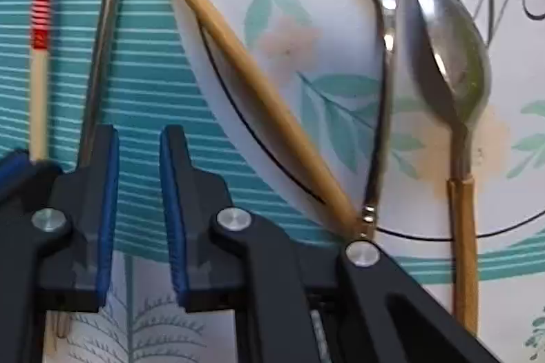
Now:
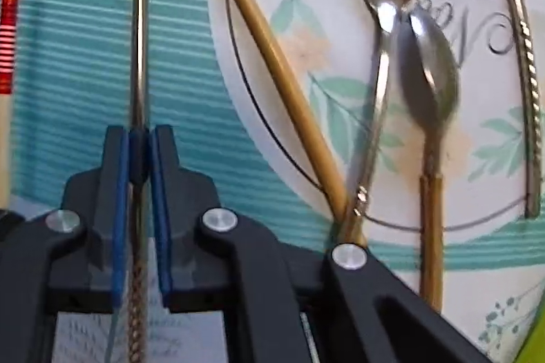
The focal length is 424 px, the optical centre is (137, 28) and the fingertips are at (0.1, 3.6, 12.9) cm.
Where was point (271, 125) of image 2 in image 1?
[260, 138]
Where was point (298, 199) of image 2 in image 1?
[301, 216]
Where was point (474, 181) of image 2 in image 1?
[514, 178]
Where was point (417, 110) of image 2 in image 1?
[436, 104]
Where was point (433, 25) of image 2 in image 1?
out of view
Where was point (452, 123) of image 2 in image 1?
[482, 113]
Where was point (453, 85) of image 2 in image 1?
[480, 67]
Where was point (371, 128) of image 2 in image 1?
[380, 130]
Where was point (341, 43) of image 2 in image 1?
[334, 31]
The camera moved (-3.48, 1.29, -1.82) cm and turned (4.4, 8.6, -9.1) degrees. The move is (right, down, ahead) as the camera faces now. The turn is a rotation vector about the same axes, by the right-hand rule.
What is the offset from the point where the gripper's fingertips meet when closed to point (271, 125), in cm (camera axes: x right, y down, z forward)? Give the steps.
Same point in image 1: (260, 138)
Lens distortion: small
Corrected for the turn = (260, 138) rotated by (-4.4, -8.6, 9.1) degrees = (175, 183)
Parallax in x = 175 − 271 = -96 px
Pixels from centre = 175 − 137 = 38 px
Depth = (focal length × move right − pixels from centre × move ahead) ÷ parallax = (424 × (-3.48) − 38 × (-1.82)) ÷ (-96) = (-1475.52 − (-69.16)) ÷ (-96) = -1406.36 ÷ (-96) = 14.6 cm
Right of the camera ≈ 4.9 cm
Down from the camera ≈ 3.5 cm
Offset = (right, down, depth) − fingertips = (4.9, 3.5, 14.6) − (0.1, 3.6, 12.9) = (4.8, -0.1, 1.7) cm
Between the fingers? no
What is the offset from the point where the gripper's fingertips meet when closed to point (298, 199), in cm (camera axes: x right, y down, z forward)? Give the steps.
Same point in image 1: (301, 216)
Lens distortion: large, but it mostly cancels out here
Corrected for the turn = (301, 216) rotated by (-4.4, -8.6, 9.1) degrees = (203, 267)
Parallax in x = 203 − 298 = -95 px
Pixels from centre = 203 − 137 = 66 px
Depth = (focal length × move right − pixels from centre × move ahead) ÷ parallax = (424 × (-3.48) − 66 × (-1.82)) ÷ (-95) = (-1475.52 − (-120.12)) ÷ (-95) = -1355.4 ÷ (-95) = 14.3 cm
Right of the camera ≈ 6.1 cm
Down from the camera ≈ 6.5 cm
Offset = (right, down, depth) − fingertips = (6.1, 6.5, 14.3) − (0.1, 3.6, 12.9) = (6.0, 2.9, 1.4) cm
Between the fingers? no
